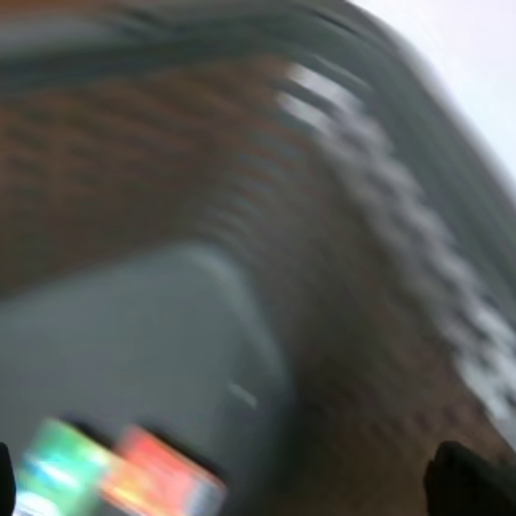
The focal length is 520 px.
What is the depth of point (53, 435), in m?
0.393
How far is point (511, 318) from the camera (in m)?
0.297
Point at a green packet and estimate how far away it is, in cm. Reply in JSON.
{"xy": [64, 463], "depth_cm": 38.5}
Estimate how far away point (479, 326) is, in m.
0.314
